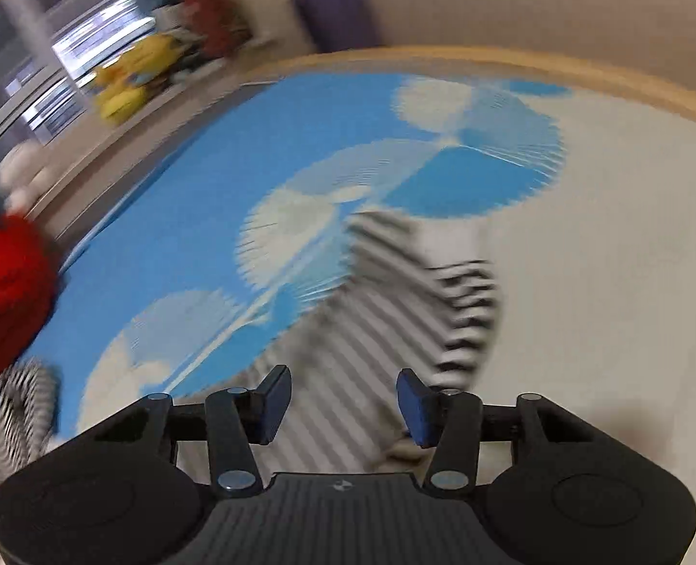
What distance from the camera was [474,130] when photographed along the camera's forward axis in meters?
0.40

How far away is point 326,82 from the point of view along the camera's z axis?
2.356ft

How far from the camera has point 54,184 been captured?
85.3 cm

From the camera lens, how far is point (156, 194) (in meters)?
0.71

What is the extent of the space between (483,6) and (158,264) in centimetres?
95.7

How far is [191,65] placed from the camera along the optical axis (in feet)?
3.41

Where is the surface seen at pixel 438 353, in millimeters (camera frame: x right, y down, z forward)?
(63, 50, 244)

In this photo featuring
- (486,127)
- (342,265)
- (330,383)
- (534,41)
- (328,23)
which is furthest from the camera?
(328,23)

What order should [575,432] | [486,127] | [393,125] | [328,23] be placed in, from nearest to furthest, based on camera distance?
[575,432], [486,127], [393,125], [328,23]

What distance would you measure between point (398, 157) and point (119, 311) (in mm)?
456

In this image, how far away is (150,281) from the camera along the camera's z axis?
47.7 cm

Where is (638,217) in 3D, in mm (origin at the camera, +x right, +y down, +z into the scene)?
(255, -59, 236)

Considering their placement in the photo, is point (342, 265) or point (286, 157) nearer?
point (342, 265)

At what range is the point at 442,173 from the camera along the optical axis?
0.37 meters

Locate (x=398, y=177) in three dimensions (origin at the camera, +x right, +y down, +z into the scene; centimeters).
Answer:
(5.8, -11.9, 39.3)

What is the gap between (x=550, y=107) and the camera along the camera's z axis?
14.53 inches

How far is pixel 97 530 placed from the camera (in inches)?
1.37

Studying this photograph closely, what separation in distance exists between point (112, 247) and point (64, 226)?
51.9cm

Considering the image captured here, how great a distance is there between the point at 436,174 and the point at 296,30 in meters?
1.02

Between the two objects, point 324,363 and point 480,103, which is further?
point 480,103

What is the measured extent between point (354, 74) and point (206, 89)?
650mm

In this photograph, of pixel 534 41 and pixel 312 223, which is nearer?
pixel 312 223

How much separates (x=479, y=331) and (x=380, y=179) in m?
0.23
